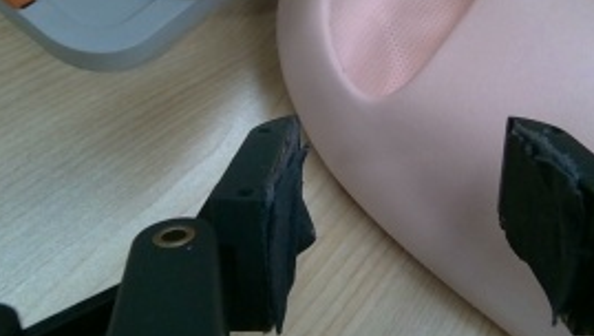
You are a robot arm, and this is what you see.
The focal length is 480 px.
Tell me how far into the scene the point at (x=32, y=224) sits, measured from the camera. [cm] Digits only. -> 14.9
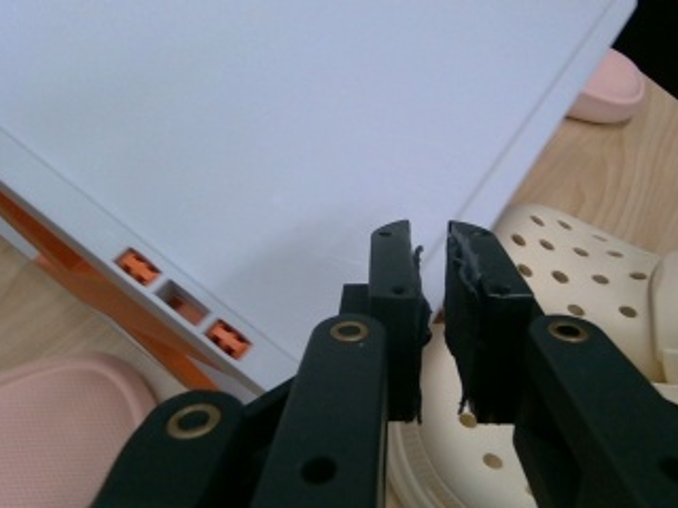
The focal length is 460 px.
Tell me how far into the scene the point at (x=18, y=403) sits, measured from the camera. [cm] Digits only. -> 22.4
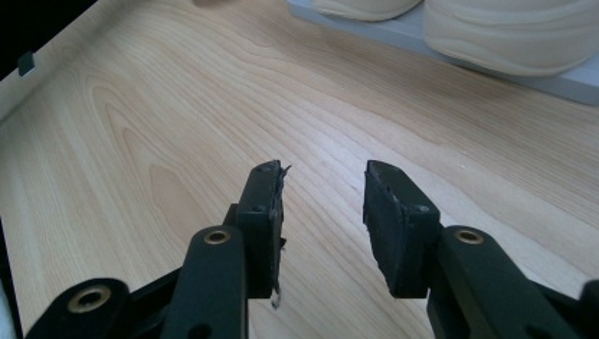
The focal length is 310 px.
Tell me how far into the scene the point at (x=448, y=61) sits, measured from the camera. [cm] Digits only. -> 18.7
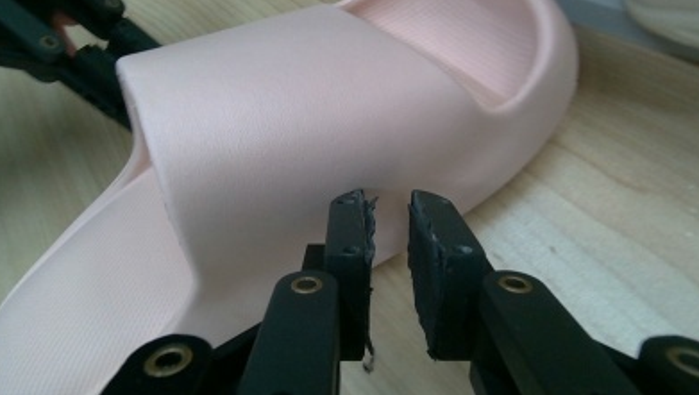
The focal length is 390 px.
Tell me how far into the scene the point at (x=581, y=281) sits, measured from the camera. [cm] Digits only. -> 11.9
